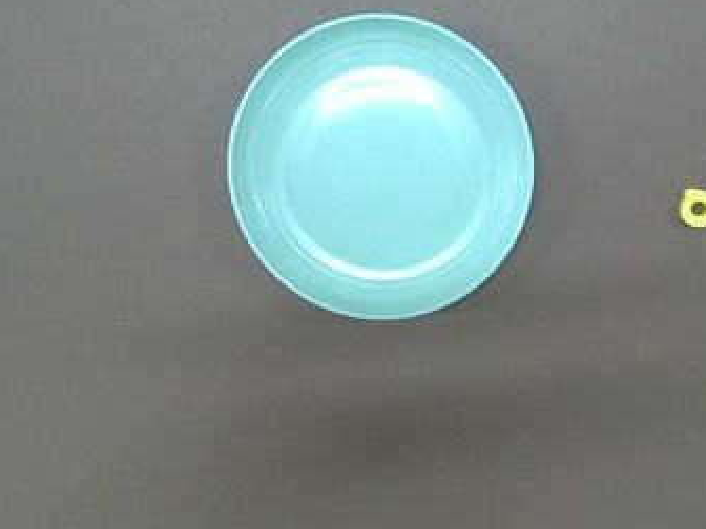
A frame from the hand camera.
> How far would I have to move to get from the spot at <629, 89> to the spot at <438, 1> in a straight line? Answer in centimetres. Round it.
14 centimetres
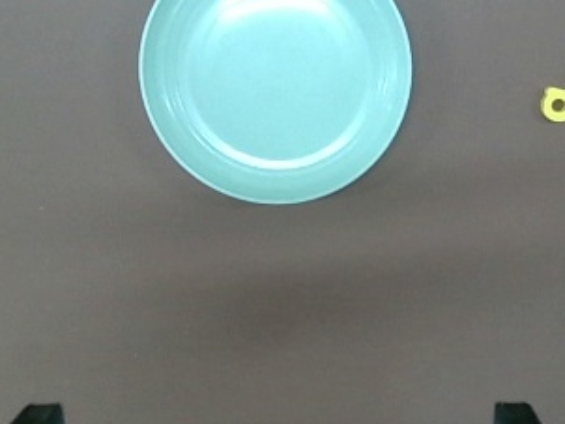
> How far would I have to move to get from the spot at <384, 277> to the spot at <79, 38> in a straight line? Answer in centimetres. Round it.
30 centimetres
